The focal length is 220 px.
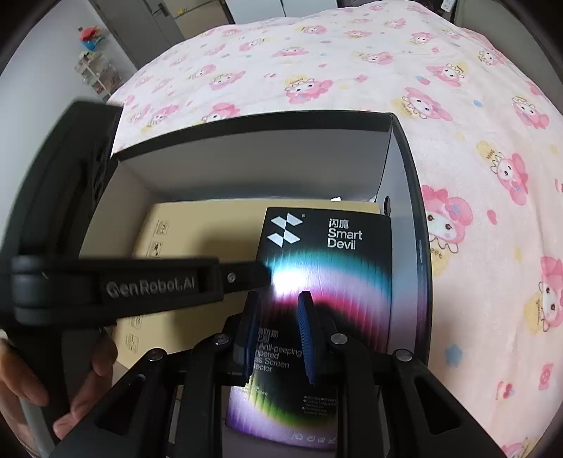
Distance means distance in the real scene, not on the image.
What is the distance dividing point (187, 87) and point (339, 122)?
481 mm

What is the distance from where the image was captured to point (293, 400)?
0.115 meters

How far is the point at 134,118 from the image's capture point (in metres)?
0.431

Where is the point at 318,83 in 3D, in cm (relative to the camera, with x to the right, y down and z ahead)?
(6.6, -25.7, 28.3)

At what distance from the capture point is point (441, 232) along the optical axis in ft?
0.519

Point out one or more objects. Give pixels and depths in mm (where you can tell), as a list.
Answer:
- grey container [254,158]: 181 mm
- flat tan cardboard box [196,229]: 212 mm
- black screen-protector box [327,267]: 148 mm
- pink cartoon-print sheet [386,63]

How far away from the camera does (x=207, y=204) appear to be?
221 mm

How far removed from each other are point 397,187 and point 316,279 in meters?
0.084

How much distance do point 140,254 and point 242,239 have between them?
0.139m

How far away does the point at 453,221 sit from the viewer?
0.157 metres

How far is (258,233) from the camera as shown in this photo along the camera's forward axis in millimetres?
192

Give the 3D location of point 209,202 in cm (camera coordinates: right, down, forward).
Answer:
(-7.4, -4.0, 22.1)

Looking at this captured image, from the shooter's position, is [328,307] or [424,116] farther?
[424,116]

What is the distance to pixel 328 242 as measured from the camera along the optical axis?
0.155 metres

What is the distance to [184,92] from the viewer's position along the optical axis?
0.393 metres

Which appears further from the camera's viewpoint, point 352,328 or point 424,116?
point 424,116

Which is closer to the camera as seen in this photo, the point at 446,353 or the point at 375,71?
the point at 446,353

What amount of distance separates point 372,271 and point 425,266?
0.062 metres
